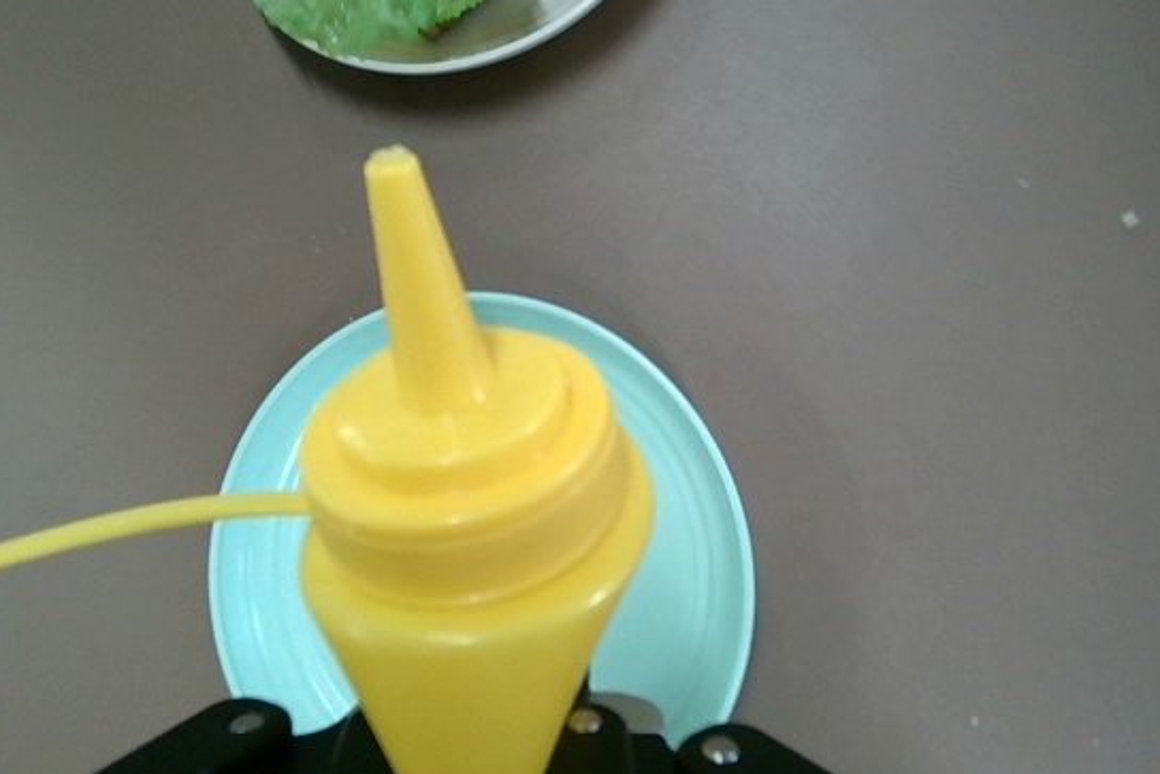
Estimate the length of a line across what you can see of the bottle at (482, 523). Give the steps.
Physical span ≈ 3.8 cm
Opposite edges: (304, 481), (638, 560)
Apparent span = √((638 - 304)² + (560 - 481)²) = 343 px
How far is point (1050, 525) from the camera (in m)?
0.271
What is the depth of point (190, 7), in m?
0.358
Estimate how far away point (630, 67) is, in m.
0.313
